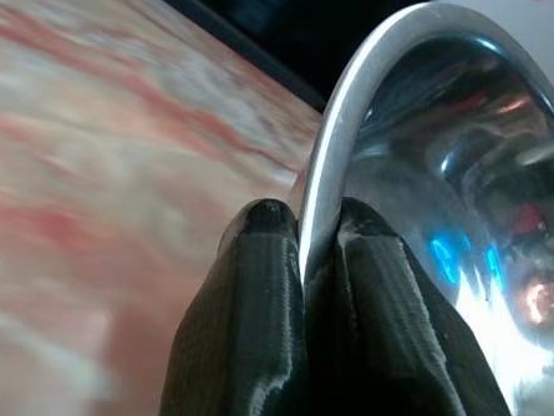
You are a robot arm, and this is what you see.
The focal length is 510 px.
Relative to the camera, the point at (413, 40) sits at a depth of 115 mm.
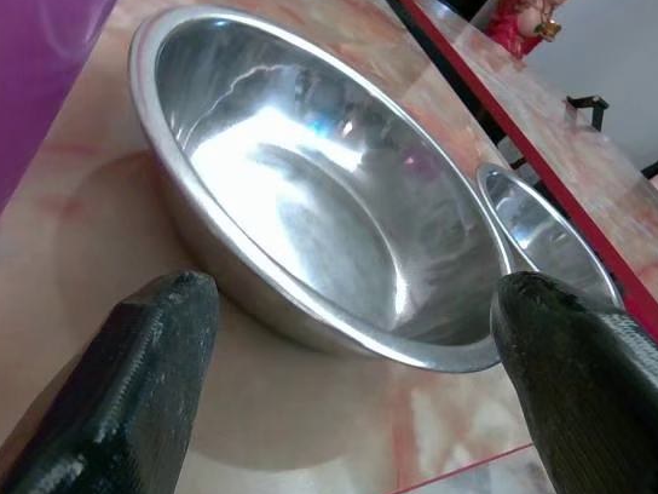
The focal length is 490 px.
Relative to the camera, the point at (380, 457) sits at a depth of 161 mm.
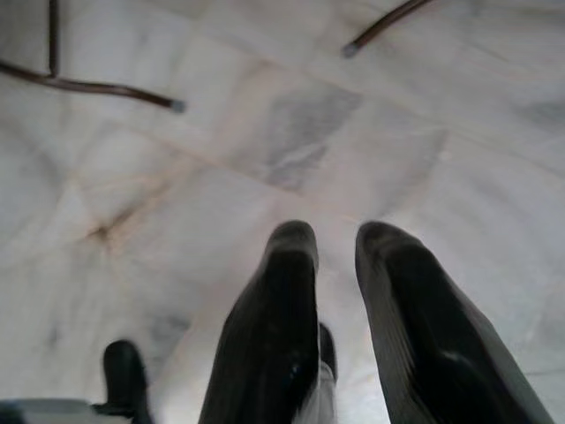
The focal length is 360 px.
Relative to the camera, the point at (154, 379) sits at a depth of 646 mm.
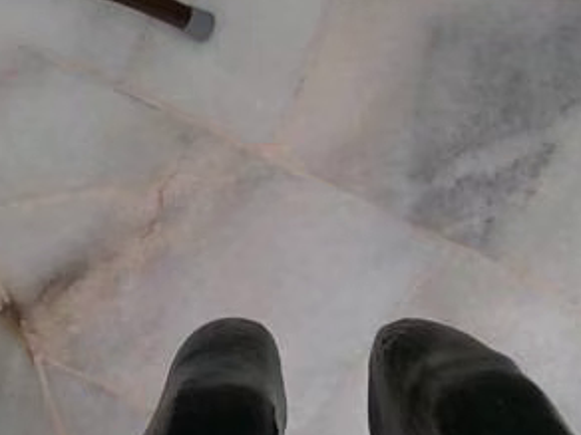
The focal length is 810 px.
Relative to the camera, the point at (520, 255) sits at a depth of 704 mm.
